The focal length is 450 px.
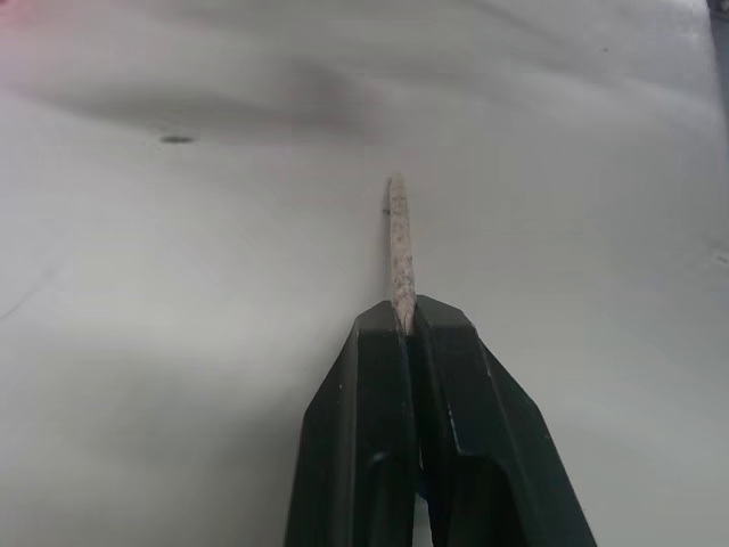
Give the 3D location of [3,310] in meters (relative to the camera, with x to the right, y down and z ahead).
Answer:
(-0.078, 0.008, 0.095)

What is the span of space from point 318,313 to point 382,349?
3.2 cm

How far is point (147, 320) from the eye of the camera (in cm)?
9.5

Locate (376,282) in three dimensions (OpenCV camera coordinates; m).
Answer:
(0.003, 0.002, 0.102)

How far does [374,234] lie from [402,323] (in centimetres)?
3.2

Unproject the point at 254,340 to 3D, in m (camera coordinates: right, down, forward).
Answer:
(-0.023, 0.014, 0.094)

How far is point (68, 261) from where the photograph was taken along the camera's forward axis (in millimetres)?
102

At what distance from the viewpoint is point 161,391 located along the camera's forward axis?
8.7 centimetres

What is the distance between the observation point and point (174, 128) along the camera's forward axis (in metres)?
0.129

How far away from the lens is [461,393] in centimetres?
6.2

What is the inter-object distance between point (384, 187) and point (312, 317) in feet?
0.138

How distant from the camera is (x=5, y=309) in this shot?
3.76 inches

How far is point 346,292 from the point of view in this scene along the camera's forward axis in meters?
0.101

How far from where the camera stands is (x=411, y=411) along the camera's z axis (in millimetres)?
61

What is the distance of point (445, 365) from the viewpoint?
0.066 metres

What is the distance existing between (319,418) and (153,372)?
44 mm

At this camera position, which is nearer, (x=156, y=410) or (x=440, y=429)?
(x=440, y=429)

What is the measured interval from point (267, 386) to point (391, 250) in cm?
4.1
